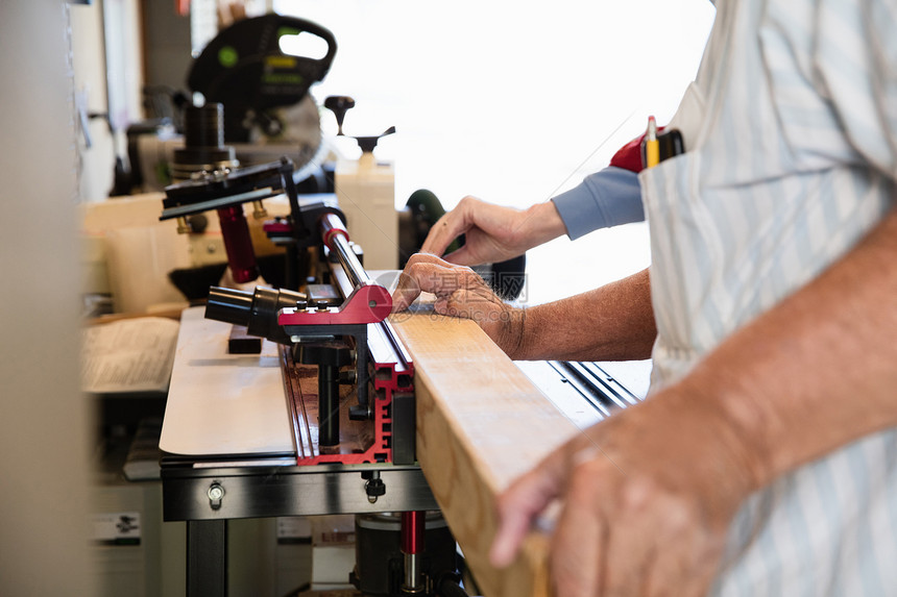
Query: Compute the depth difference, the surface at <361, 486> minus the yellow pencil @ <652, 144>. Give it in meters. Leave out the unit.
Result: 0.37
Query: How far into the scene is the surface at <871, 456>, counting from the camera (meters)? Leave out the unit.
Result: 1.36
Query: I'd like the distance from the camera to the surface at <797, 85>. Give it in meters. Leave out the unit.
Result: 1.35
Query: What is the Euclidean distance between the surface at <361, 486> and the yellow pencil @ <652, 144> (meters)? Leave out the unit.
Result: 0.69
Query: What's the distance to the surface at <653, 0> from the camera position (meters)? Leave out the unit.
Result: 1.58
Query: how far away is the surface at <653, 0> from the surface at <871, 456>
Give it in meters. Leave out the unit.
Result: 0.61
